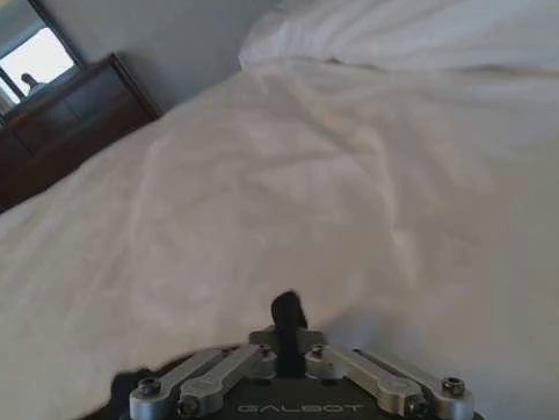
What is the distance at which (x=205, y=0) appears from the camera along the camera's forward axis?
10.136ft

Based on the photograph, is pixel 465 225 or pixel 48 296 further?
pixel 48 296

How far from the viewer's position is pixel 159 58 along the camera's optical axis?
3137mm

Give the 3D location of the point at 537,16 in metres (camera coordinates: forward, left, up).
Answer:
(0.360, -0.196, 0.147)

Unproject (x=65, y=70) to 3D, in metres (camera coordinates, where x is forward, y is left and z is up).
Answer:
(2.991, 1.414, 0.923)

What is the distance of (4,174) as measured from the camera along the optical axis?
270.3 centimetres

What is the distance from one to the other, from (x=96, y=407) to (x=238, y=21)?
10.500 ft

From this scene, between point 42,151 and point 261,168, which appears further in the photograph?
point 42,151

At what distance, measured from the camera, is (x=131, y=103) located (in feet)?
9.021

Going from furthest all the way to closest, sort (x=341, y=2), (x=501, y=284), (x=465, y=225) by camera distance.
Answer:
(x=341, y=2), (x=465, y=225), (x=501, y=284)

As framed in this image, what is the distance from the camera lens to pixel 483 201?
11.09 inches

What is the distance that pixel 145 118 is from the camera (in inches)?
110.10

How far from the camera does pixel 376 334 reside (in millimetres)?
224

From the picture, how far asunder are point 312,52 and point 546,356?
0.702 meters

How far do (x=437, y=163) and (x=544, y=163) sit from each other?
7.7 centimetres

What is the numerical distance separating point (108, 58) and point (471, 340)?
283.1 centimetres

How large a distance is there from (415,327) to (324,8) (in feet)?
2.288

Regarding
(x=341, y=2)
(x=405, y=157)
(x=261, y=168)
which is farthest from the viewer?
(x=341, y=2)

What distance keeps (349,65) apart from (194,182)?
0.292 m

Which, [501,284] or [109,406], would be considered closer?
[501,284]

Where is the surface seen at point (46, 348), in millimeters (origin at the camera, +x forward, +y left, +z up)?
(428, 228, -136)

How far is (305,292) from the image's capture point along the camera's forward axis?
1.010 ft

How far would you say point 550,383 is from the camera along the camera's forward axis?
6.51 inches
